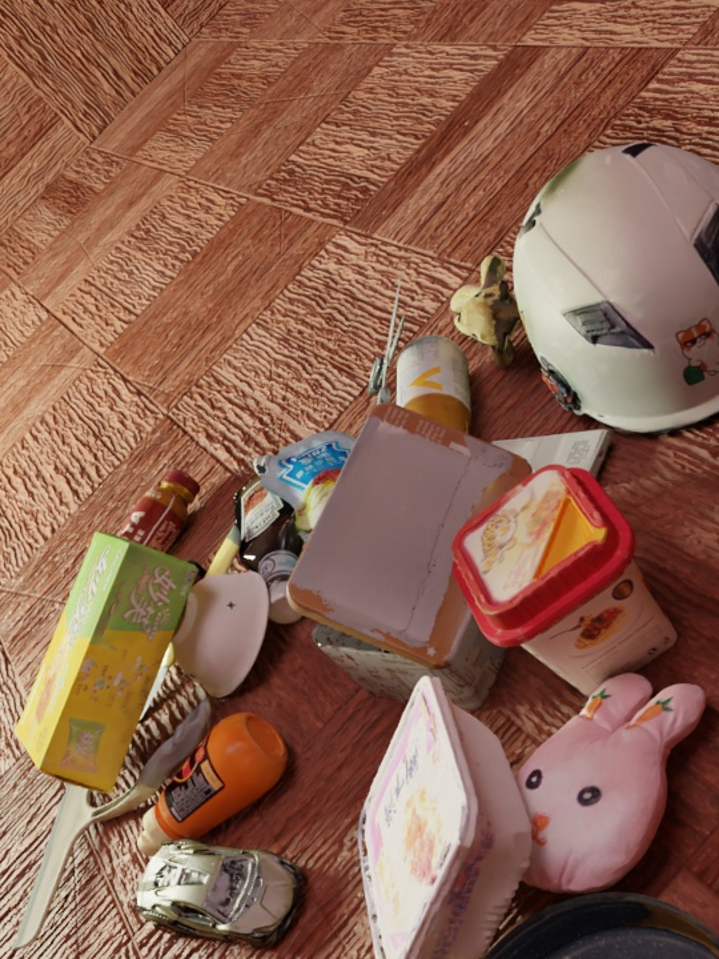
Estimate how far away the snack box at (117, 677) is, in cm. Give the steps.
Edge pixels: (149, 547), (57, 777)
Real size ≈ 22.3 cm
Size in the image = √((149 − 57)² + (777 − 547)²) = 248 px
Focal length ≈ 1220 px
Depth = focal length × real size ÷ size in the image = 1220 × 22.3 ÷ 248 = 109.7 cm
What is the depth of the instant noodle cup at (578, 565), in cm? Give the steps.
Edge pixels: (528, 474), (632, 671)
Real size ≈ 15.0 cm
Size in the image = √((632 − 528)² + (671 − 474)²) = 223 px
Depth = focal length × real size ÷ size in the image = 1220 × 15.0 ÷ 223 = 82.1 cm
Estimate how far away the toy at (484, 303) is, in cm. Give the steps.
Edge pixels: (499, 255), (499, 366)
Real size ≈ 10.3 cm
Size in the image = 366 − 255 = 111 px
Depth = focal length × real size ÷ size in the image = 1220 × 10.3 ÷ 111 = 113.2 cm
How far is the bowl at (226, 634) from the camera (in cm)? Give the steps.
Edge pixels: (255, 572), (210, 696)
Real size ≈ 11.9 cm
Size in the image = √((255 − 210)² + (696 − 572)²) = 132 px
Depth = focal length × real size ÷ size in the image = 1220 × 11.9 ÷ 132 = 110.0 cm
